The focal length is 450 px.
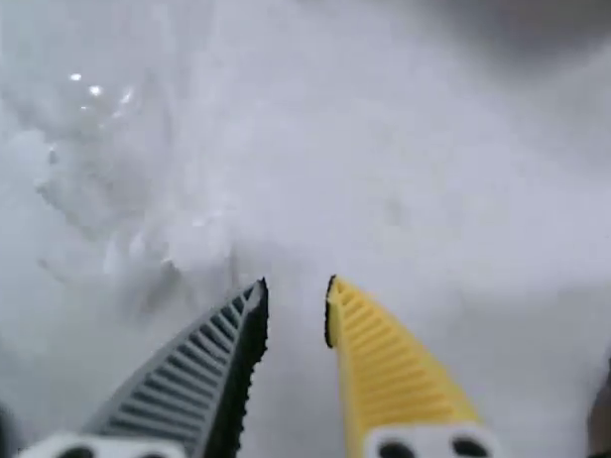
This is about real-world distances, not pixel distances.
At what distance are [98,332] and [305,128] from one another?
0.137 meters

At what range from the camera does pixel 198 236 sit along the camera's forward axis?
7.02 inches

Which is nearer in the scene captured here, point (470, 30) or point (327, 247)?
point (470, 30)

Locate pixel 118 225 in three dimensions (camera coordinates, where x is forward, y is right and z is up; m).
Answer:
(0.184, -0.077, 0.001)

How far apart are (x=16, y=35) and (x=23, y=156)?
4.6cm

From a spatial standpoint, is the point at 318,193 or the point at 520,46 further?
the point at 318,193

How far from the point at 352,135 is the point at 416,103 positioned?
0.023 meters

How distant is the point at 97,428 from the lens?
0.079 meters

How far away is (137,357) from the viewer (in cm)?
20.9

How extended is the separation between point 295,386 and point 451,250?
92 millimetres

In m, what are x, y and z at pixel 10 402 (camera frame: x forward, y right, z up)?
(0.239, -0.157, -0.093)

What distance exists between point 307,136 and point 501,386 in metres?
0.122

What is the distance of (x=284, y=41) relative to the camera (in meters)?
0.145

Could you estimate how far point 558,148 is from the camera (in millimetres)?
141

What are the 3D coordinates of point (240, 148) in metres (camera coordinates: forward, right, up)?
(0.161, -0.023, 0.029)

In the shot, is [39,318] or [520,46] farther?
[39,318]

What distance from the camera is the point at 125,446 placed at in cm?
7.4

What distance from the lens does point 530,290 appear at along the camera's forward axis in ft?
0.523

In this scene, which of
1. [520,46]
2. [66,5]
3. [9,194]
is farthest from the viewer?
[9,194]

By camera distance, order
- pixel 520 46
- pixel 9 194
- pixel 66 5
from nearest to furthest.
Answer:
pixel 520 46
pixel 66 5
pixel 9 194

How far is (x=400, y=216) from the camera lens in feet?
0.522

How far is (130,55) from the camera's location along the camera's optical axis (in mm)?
157

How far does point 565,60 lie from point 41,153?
189 millimetres
